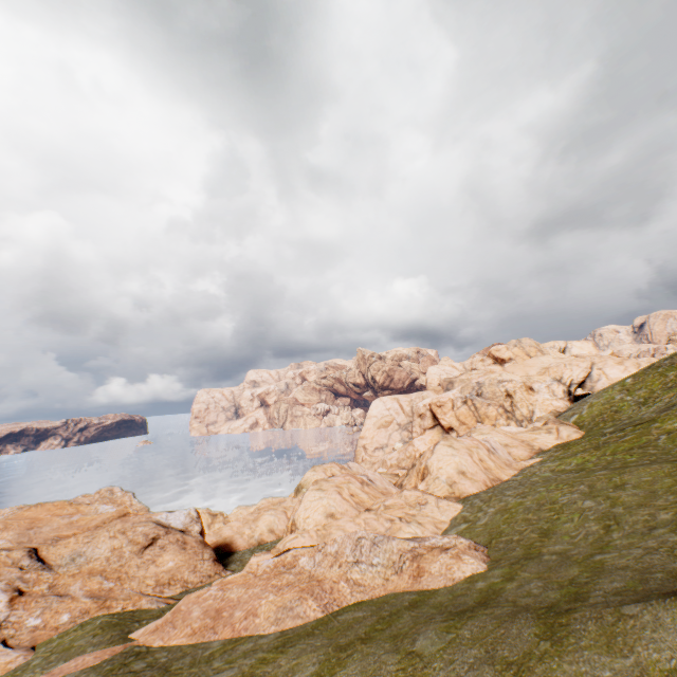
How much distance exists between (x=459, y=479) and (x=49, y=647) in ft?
109

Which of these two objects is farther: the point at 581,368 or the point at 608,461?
the point at 581,368

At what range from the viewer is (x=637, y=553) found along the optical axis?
13.2m

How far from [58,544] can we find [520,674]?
3718 centimetres

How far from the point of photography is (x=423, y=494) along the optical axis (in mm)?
30297

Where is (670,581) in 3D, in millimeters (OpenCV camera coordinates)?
(9644, 7060, 9844)

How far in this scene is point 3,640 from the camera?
19031 mm

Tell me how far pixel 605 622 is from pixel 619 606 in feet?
1.86

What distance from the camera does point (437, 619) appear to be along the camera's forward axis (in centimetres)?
1205

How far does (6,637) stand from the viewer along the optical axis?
19250 mm

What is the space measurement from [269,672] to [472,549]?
1267 cm

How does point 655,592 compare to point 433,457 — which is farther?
point 433,457

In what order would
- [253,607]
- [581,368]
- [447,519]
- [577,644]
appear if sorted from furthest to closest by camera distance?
[581,368]
[447,519]
[253,607]
[577,644]

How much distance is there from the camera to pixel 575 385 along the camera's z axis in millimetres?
74938

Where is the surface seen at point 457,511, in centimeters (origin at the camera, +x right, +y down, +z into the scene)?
(1007, 1464, 2866)

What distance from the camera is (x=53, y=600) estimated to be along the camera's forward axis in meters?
21.8

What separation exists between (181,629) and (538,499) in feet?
77.6

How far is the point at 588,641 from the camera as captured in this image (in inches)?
312

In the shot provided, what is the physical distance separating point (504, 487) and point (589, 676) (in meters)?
28.2

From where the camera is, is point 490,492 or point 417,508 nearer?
point 417,508

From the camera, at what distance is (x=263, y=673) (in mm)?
11680

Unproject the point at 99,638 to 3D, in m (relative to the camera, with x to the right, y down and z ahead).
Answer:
(-12.35, 15.53, 17.53)

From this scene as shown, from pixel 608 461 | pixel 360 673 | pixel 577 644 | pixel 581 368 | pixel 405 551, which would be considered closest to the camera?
pixel 577 644
